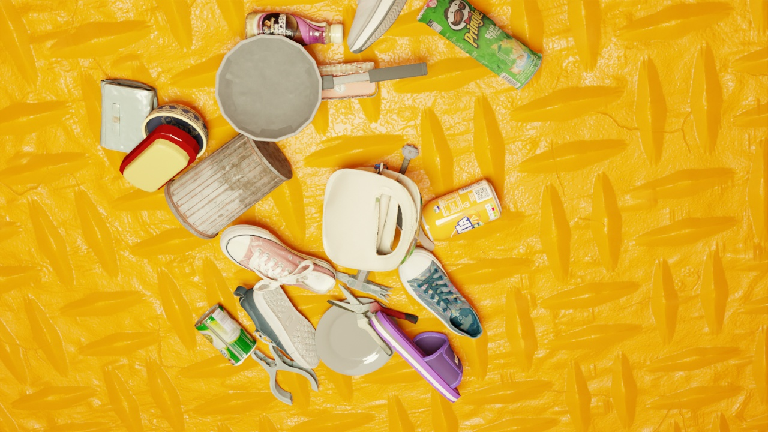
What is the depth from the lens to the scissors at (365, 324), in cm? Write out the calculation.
Edges: (327, 301), (391, 348)
True size across the view ≈ 16.5 cm
Apparent size = √((391 - 327)² + (348 - 301)²) = 79 px
Focal length ≈ 550 px
Distance = focal length · true size / apparent size = 550 · 16.5 / 79 = 114.9 cm
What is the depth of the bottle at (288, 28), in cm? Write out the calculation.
Edges: (245, 22), (343, 35)
True size across the view ≈ 17.1 cm
Apparent size = √((343 - 245)² + (35 - 22)²) = 99 px
Distance = focal length · true size / apparent size = 550 · 17.1 / 99 = 95.0 cm
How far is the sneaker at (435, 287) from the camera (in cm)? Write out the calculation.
Edges: (406, 260), (481, 335)
True size across the view ≈ 21.0 cm
Apparent size = √((481 - 406)² + (335 - 260)²) = 106 px
Distance = focal length · true size / apparent size = 550 · 21.0 / 106 = 109.0 cm
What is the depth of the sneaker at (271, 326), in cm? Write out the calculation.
Edges: (242, 286), (311, 368)
True size across the view ≈ 21.9 cm
Apparent size = √((311 - 242)² + (368 - 286)²) = 107 px
Distance = focal length · true size / apparent size = 550 · 21.9 / 107 = 112.6 cm
